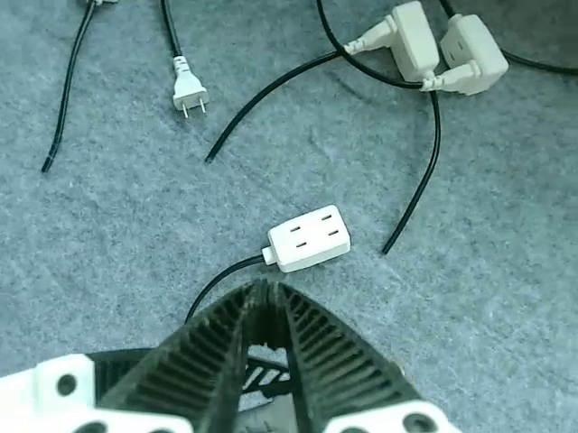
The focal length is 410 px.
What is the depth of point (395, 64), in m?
0.297
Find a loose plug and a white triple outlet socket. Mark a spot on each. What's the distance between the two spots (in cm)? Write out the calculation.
Loose plug: at (191, 95), depth ~ 27.9 cm
White triple outlet socket: at (309, 238), depth ~ 25.4 cm
Offset across the image ~ 12.6 cm
Depth offset = 27.9 - 25.4 = 2.5 cm
Straight-line distance = sqrt(offset across the image**2 + depth offset**2) = sqrt(12.6**2 + 2.5**2) = 12.8 cm
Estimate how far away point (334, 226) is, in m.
0.256
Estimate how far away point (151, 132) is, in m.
0.284
